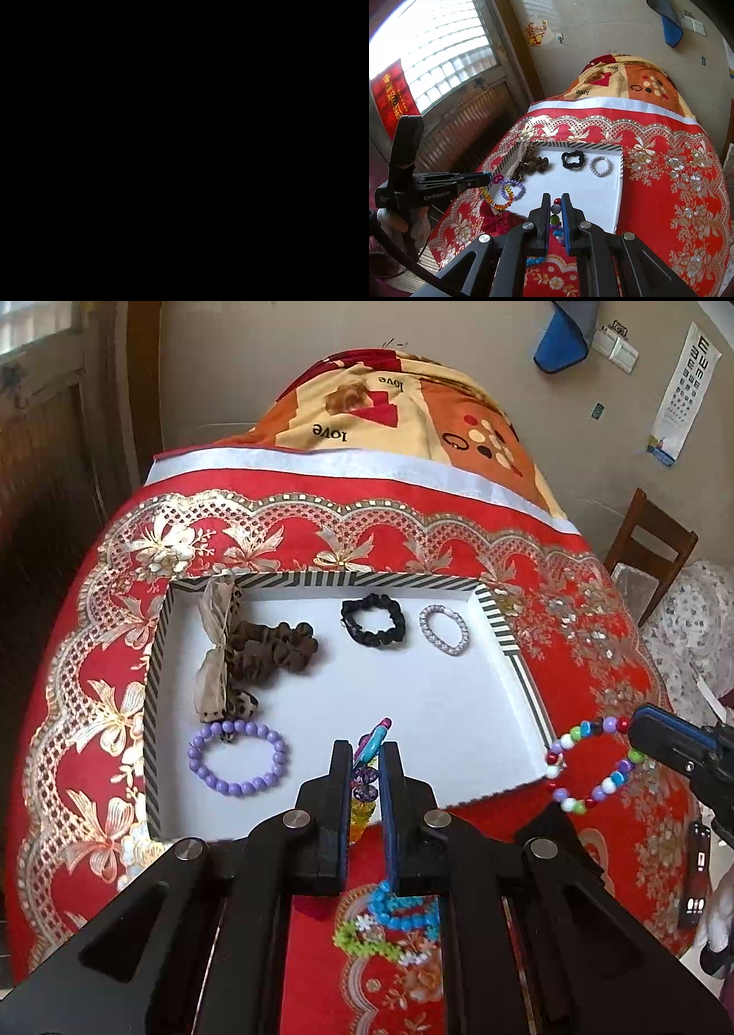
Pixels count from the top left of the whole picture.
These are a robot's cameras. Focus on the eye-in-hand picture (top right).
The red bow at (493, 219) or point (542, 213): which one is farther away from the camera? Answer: red bow at (493, 219)
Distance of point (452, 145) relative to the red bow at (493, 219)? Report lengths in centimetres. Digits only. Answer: 40.1
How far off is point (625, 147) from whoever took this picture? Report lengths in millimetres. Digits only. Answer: 365
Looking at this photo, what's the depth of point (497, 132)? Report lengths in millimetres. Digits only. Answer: 693
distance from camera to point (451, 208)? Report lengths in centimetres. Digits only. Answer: 37.8
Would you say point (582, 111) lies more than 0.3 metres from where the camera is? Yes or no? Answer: yes
